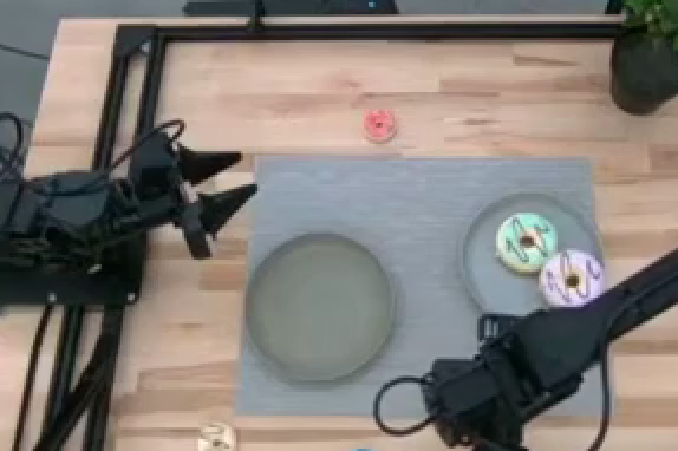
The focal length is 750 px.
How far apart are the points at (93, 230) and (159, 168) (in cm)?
9.4
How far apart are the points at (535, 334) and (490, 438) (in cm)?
20.8
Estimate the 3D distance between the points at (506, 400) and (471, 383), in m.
0.037
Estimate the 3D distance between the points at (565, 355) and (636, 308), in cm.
7.6
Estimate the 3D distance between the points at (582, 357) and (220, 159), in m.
0.507
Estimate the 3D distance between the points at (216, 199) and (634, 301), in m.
0.481
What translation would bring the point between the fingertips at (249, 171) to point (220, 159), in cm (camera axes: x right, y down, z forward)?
-3.8, -1.4, 1.0
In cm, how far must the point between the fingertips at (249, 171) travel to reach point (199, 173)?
6.7
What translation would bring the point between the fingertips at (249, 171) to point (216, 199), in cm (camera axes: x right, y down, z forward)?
-2.6, 3.0, -5.4
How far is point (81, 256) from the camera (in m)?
0.901
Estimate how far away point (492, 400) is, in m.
0.715
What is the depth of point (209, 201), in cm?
86.2
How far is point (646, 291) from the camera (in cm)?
66.3
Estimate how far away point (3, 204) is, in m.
0.841
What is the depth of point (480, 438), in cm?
83.1
